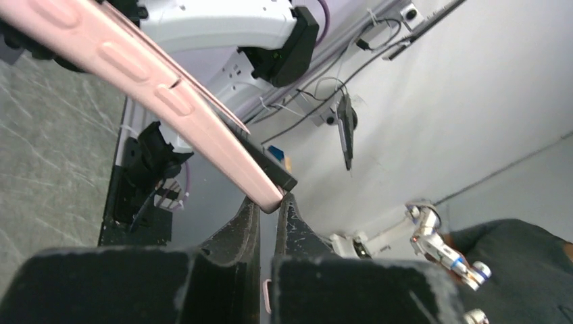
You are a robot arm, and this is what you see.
- point x=549, y=249 distance from viewpoint: 0.94 meters.
- point x=493, y=97 distance from viewpoint: 1.43 meters.
- point x=339, y=149 distance from viewpoint: 1.44 meters.
